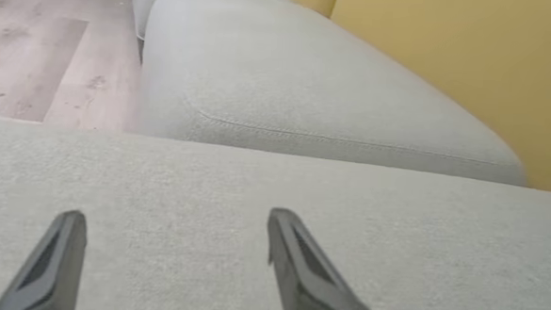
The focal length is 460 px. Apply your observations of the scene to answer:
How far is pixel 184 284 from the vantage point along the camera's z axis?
0.240 metres

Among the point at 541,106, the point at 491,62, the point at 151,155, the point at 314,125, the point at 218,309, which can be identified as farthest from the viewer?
the point at 491,62

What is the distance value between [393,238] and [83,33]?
193.8 cm

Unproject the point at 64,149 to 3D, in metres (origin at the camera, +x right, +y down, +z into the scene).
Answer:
(-0.168, -0.006, 0.346)

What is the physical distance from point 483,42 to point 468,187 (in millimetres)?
575

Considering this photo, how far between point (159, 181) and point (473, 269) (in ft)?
0.732

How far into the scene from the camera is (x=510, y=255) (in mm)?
371

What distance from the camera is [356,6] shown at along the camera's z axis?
5.020ft

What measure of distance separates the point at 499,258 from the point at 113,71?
59.40 inches

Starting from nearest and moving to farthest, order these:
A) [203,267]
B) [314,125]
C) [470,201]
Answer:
[203,267] → [470,201] → [314,125]

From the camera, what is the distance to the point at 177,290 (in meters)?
0.235

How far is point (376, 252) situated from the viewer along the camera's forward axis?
321 mm

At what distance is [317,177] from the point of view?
41.4 cm

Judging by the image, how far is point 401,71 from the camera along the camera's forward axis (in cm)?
99.2

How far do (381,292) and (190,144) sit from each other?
0.728ft

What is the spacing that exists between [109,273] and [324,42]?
2.869ft

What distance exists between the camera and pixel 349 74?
815 mm

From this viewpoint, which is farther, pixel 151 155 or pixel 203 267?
pixel 151 155

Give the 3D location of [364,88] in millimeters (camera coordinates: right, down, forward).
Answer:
(133, -104, 776)

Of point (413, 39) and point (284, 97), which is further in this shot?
point (413, 39)

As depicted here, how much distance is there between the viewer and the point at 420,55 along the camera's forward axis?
1167 mm

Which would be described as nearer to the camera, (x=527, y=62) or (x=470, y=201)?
(x=470, y=201)

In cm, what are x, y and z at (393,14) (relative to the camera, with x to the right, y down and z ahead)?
(29.6, -36.4, 131.3)
